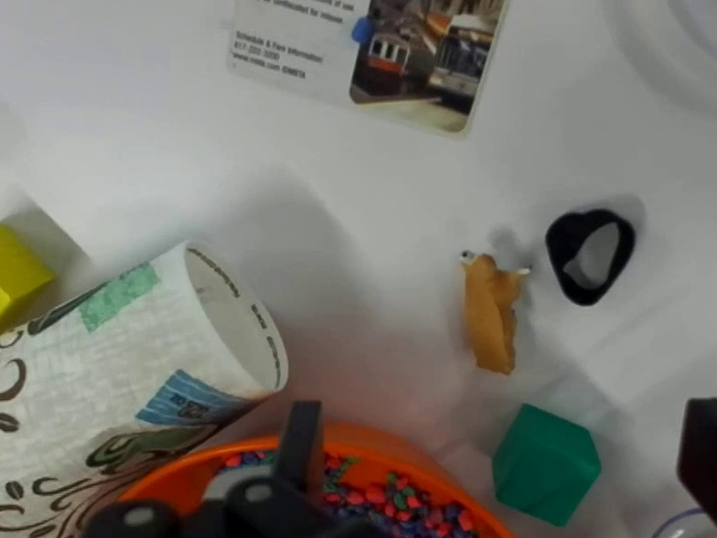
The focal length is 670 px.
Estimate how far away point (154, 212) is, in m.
0.26
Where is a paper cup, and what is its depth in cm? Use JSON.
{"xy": [15, 437], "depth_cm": 20.8}
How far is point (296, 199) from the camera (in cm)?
24.7
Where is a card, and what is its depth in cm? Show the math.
Position in the image: (397, 67)
Edge pixels: (230, 67), (487, 67)
Apparent size = 487 - 230 = 257 px
True size ≈ 8.8 cm
Distance from the camera = focal length · true size / apparent size = 670 · 8.8 / 257 = 22.9 cm
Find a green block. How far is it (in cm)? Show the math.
Position in the image: (547, 468)
Edge pixels: (499, 446), (591, 486)
Apparent size = √((591 - 499)² + (486 - 446)²) = 100 px
True size ≈ 3.6 cm
Distance from the camera = focal length · true size / apparent size = 670 · 3.6 / 100 = 24.1 cm
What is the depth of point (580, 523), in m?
0.29
